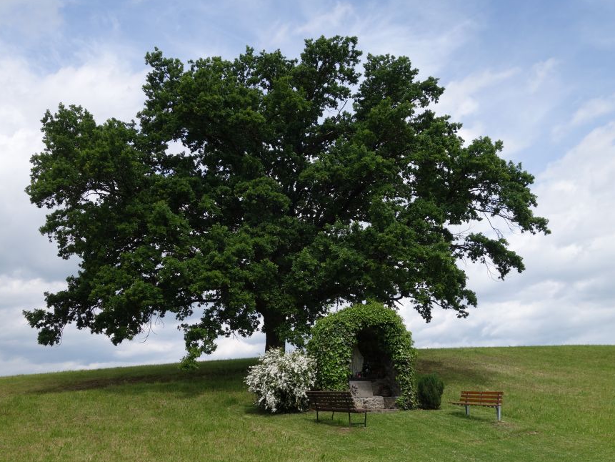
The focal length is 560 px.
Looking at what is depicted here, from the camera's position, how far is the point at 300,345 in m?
27.8

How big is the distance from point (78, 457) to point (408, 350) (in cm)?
1394

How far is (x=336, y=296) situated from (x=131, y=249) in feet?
38.8

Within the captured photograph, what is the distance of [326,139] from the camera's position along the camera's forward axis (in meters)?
34.8

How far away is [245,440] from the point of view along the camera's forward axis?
1832 cm

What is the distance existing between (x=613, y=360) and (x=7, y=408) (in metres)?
36.8

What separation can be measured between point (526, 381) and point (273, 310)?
14.6 meters

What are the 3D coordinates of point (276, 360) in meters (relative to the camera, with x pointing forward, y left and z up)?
(23.27, 1.28, -5.38)

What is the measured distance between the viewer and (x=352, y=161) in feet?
97.5

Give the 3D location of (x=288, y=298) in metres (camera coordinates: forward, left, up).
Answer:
(28.58, 0.95, -3.43)

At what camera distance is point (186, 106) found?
29.5 meters

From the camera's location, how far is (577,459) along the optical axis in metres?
16.7

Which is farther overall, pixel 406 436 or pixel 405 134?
pixel 405 134

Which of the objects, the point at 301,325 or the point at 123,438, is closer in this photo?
the point at 123,438

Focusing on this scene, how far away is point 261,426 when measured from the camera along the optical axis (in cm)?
2020

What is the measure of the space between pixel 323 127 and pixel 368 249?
30.4ft

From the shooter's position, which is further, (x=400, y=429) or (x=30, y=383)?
(x=30, y=383)

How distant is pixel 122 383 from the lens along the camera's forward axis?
30.8 m

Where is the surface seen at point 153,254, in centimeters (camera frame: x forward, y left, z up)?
(2784, 763, -115)

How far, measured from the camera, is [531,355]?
40800 mm

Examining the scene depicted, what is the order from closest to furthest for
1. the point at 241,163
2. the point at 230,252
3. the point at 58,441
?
1. the point at 58,441
2. the point at 230,252
3. the point at 241,163

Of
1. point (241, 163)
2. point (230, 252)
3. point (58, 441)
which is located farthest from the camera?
point (241, 163)

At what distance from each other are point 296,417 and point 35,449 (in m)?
9.26
